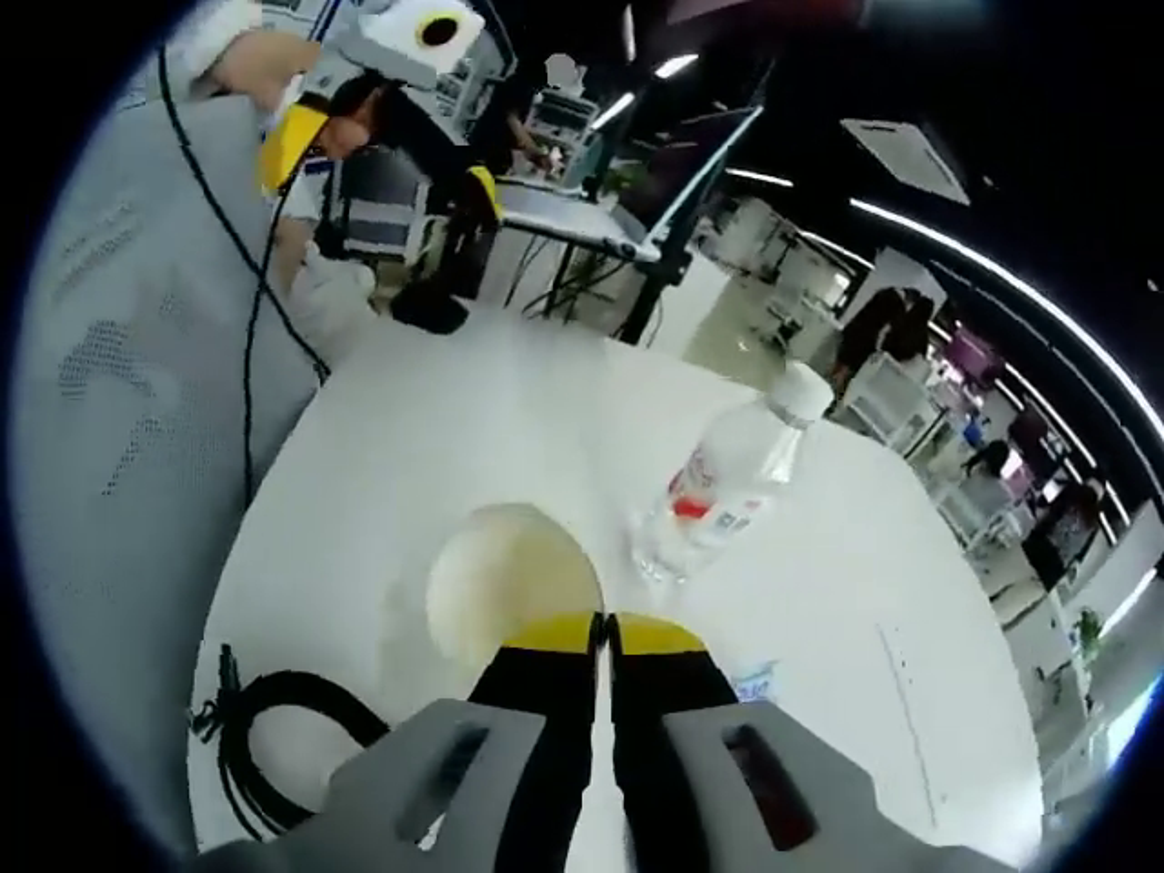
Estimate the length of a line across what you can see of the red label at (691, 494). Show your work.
Real span ≈ 3.5 cm
Edges: (689, 463), (693, 521)
Span in pixels = √((693 - 689)² + (521 - 463)²) = 58 px
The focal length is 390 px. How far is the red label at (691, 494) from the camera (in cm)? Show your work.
Depth = focal length × real span / span in pixels = 390 × 3.5 / 58 = 23.5 cm
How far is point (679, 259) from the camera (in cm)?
56.3
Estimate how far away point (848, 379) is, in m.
2.775
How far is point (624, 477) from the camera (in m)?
0.343
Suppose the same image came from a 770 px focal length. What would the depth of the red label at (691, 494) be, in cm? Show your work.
Depth = focal length × real span / span in pixels = 770 × 3.5 / 58 = 46.5 cm
